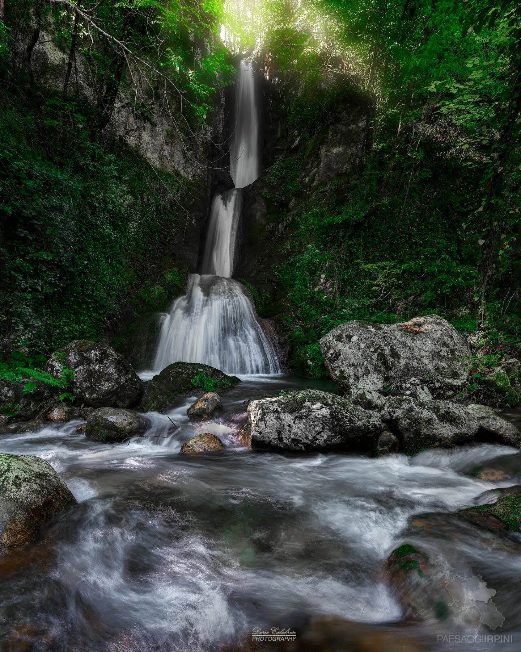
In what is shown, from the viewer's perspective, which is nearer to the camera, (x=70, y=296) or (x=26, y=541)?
(x=26, y=541)

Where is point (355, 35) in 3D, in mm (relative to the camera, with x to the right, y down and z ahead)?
(4132, -12682, 13672)

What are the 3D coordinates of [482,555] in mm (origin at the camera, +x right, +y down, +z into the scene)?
(1794, 1849, 2525)

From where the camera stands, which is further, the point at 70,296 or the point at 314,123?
the point at 314,123

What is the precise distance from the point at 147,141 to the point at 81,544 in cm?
1603

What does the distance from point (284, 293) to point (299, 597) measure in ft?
36.3

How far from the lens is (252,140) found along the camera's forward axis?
2406 centimetres

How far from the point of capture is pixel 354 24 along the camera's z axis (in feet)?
43.4

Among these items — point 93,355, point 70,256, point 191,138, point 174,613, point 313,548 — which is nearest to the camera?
point 174,613

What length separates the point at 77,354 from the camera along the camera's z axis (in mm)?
6699

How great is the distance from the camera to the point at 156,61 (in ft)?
19.1

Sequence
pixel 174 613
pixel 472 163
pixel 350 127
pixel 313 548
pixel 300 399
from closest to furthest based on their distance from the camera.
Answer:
pixel 174 613
pixel 313 548
pixel 300 399
pixel 472 163
pixel 350 127

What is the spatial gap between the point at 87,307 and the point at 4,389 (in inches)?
132

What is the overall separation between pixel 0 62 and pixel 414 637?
14.4 meters

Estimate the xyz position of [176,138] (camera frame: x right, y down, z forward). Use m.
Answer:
(-4.23, -9.44, 15.81)

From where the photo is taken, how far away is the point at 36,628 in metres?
1.90

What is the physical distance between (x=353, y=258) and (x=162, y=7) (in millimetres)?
8508

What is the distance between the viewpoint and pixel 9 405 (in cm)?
596

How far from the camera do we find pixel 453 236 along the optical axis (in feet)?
33.8

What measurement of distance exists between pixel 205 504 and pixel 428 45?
11944 millimetres

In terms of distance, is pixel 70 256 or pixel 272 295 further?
pixel 272 295

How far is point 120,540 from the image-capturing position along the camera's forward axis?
2875mm

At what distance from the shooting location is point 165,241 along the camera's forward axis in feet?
45.5
